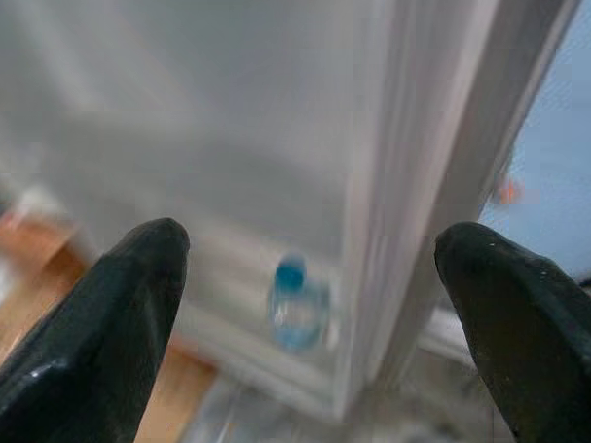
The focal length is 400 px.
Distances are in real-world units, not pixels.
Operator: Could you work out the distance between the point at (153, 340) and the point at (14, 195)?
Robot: My estimate is 91.9 centimetres.
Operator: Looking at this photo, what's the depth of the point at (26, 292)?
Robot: It's about 98.7 centimetres away.
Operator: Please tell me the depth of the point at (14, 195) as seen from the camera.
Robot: Somewhere near 80.6 centimetres.
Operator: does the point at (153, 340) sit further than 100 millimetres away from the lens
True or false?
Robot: False.
